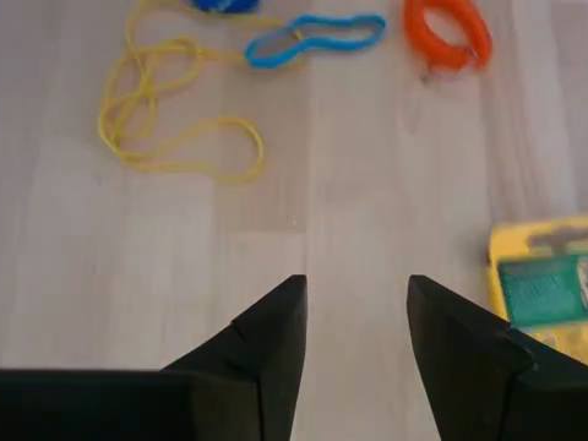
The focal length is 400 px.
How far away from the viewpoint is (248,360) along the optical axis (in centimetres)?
6.2

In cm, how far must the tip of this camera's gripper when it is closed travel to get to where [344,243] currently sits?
8.8

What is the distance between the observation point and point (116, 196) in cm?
20.7

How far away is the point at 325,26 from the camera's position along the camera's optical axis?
8.81 inches

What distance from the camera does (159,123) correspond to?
21.5 cm

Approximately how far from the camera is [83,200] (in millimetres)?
207

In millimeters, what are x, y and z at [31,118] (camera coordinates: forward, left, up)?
(219, 139, 54)

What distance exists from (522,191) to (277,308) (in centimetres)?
17.1

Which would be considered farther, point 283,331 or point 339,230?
point 339,230

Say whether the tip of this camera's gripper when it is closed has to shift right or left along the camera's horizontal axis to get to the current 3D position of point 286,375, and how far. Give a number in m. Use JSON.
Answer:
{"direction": "left", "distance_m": 0.019}

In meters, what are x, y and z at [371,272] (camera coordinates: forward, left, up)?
(0.192, -0.038, -0.025)

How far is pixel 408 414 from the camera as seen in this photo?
0.579 ft

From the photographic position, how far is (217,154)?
21.0 cm

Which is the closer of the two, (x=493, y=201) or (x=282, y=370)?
(x=282, y=370)

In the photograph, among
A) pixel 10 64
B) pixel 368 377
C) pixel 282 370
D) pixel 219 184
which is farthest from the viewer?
pixel 10 64

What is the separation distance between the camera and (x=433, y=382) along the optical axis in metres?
0.085

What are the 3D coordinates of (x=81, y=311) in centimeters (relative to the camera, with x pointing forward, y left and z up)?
(19.4, 10.1, -4.4)

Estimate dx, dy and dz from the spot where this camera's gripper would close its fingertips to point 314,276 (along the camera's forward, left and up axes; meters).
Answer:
(0.084, 0.007, -0.007)

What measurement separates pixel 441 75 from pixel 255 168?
11.5cm

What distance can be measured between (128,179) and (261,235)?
7.5 cm

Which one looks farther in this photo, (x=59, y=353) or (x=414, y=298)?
(x=59, y=353)

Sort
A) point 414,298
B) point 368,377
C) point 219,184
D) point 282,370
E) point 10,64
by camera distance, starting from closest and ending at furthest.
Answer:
point 282,370 < point 414,298 < point 368,377 < point 219,184 < point 10,64

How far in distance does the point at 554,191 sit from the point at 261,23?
0.184 m

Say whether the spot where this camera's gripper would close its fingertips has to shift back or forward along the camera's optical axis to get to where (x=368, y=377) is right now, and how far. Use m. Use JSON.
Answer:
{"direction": "forward", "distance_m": 0.072}

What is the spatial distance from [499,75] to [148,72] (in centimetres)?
19.4

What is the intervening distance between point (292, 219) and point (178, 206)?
58 mm

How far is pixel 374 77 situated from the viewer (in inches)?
8.49
